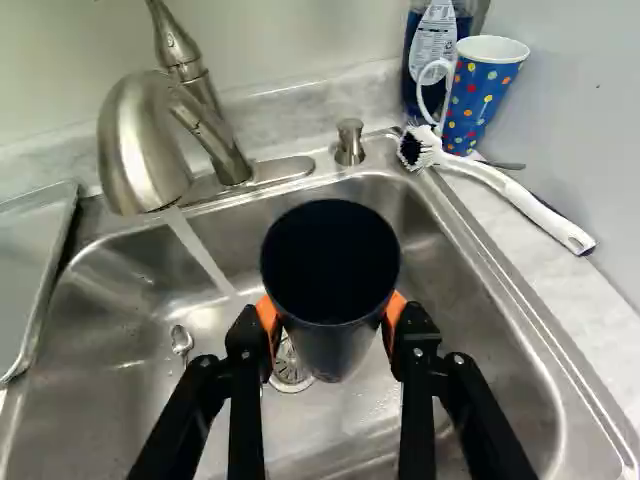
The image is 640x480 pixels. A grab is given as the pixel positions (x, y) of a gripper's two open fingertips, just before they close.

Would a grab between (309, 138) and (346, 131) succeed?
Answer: No

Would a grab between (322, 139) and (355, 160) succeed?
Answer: No

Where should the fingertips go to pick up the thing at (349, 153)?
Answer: [[331, 143], [369, 141]]

